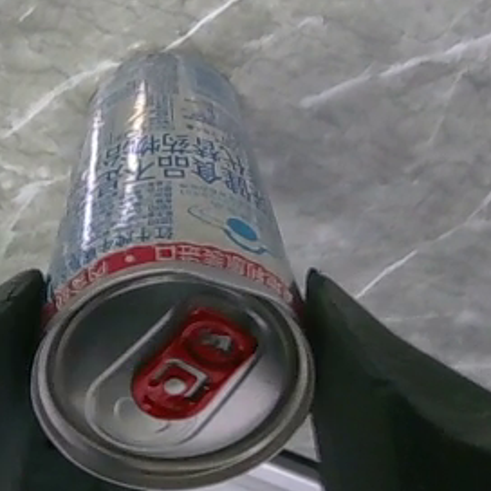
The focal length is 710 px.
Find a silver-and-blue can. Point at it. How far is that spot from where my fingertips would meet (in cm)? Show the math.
Where the fingertips would meet: at (172, 286), depth ~ 14.9 cm
Silver-and-blue can: at (174, 372), depth ~ 12.5 cm
Ahead = object depth - fingertip depth = 12.5 - 14.9 = -2.4 cm
Right of the fingertips ~ 0.1 cm
Down from the fingertips ~ 1.2 cm
Total distance = sqrt(ahead**2 + right**2 + down**2) = sqrt((-2.4)**2 + 0.1**2 + 1.2**2) = 2.7 cm
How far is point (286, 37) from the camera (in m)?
0.236
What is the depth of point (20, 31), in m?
0.229
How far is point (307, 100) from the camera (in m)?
0.246
